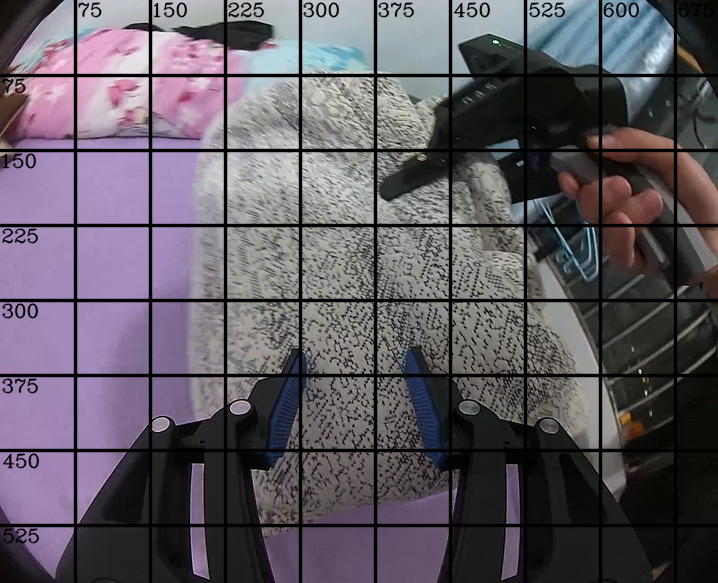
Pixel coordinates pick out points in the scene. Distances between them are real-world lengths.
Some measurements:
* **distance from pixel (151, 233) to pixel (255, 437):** 347 millimeters
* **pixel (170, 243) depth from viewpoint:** 298 millimeters
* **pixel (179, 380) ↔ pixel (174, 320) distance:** 67 millimeters
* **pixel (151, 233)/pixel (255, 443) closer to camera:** pixel (255, 443)
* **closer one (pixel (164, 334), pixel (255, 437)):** pixel (255, 437)
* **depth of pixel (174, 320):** 260 millimeters
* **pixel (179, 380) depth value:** 233 millimeters
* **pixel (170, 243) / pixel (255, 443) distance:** 333 millimeters
